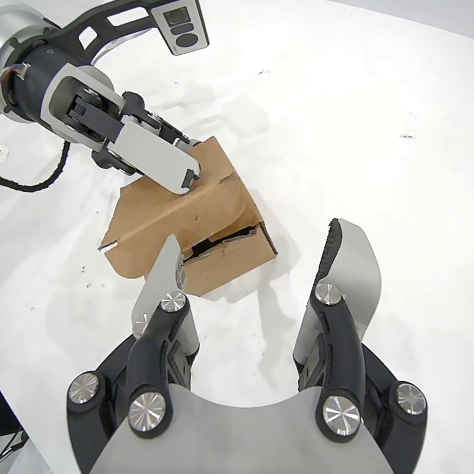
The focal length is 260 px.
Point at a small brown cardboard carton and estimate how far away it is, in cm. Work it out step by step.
Location: (218, 227)
Endpoints: (115, 270), (249, 193)
Span in the image = sqrt((249 - 115)^2 + (270 - 193)^2) = 155 px
Real span ≈ 9.9 cm
Depth = focal length * real span / span in the image = 260 * 9.9 / 155 = 16.6 cm
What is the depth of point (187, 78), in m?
0.33
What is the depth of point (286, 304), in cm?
22.0
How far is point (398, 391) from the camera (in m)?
0.07
